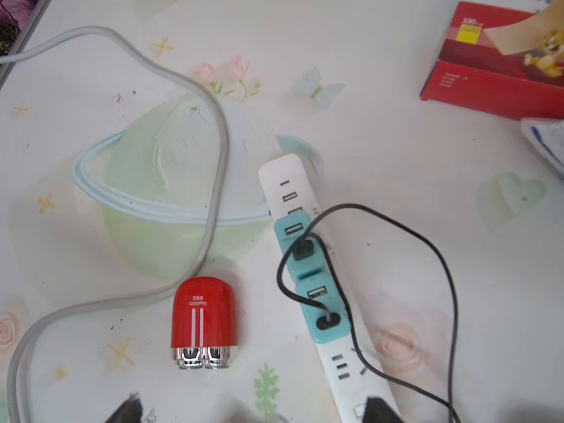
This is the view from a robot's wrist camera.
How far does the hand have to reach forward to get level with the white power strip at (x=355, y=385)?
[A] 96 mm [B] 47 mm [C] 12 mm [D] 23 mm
A
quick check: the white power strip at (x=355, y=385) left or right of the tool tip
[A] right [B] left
A
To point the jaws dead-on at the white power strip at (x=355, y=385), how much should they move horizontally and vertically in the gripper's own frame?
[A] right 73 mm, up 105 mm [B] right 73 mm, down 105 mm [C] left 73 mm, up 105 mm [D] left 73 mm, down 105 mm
B
